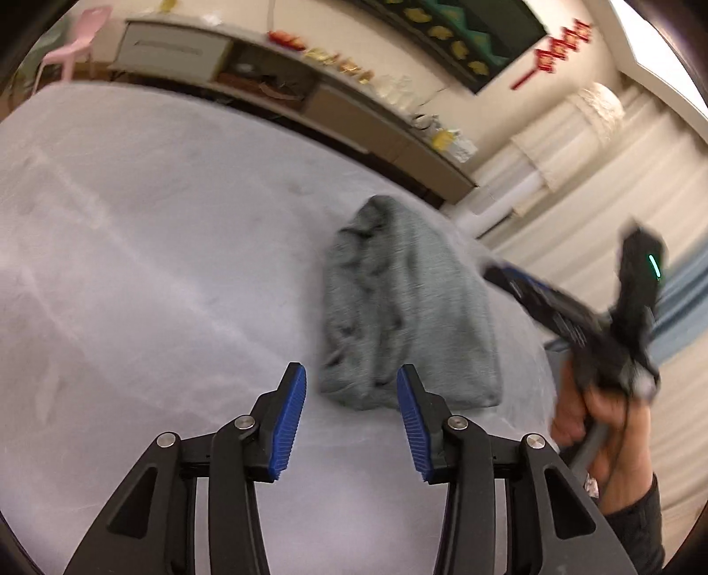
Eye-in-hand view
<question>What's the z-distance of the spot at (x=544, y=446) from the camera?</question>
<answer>6.5 cm</answer>
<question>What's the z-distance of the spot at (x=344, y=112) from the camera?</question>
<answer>119.8 cm</answer>
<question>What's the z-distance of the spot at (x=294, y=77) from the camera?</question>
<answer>107.8 cm</answer>
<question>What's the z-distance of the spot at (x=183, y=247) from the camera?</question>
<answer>19.1 cm</answer>
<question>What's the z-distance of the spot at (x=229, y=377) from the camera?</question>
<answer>16.9 cm</answer>
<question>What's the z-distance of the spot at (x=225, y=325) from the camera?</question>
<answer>18.6 cm</answer>
